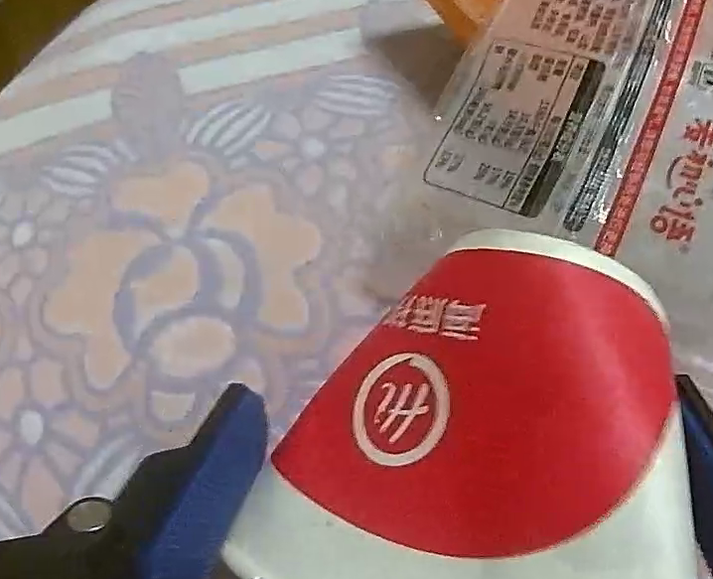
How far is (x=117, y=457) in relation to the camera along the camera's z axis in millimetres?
133

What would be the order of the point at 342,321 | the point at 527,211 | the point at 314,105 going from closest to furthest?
the point at 527,211, the point at 342,321, the point at 314,105

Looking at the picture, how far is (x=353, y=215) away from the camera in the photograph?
0.169 m

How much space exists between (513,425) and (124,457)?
0.308 ft

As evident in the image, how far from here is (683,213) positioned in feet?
0.359

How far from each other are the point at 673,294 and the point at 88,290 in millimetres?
148

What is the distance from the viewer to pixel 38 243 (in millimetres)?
172

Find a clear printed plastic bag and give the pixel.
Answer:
(672,73)

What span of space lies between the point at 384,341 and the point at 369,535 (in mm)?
33

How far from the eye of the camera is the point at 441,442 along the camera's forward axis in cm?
8.9

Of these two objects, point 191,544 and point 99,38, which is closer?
point 191,544

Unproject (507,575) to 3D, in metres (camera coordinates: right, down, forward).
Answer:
(0.019, 0.040, 0.076)

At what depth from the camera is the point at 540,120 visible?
0.433ft

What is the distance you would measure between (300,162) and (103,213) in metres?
0.064

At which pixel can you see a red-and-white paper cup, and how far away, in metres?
(491, 471), 0.084 metres

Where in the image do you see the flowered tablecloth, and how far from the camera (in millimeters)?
(85, 272), 165 millimeters

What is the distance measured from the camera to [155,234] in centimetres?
17.0

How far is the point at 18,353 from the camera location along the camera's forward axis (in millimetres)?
151

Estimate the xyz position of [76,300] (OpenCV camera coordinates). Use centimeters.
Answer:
(-7.9, 0.4, 15.9)

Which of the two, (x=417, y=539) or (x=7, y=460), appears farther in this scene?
(x=7, y=460)
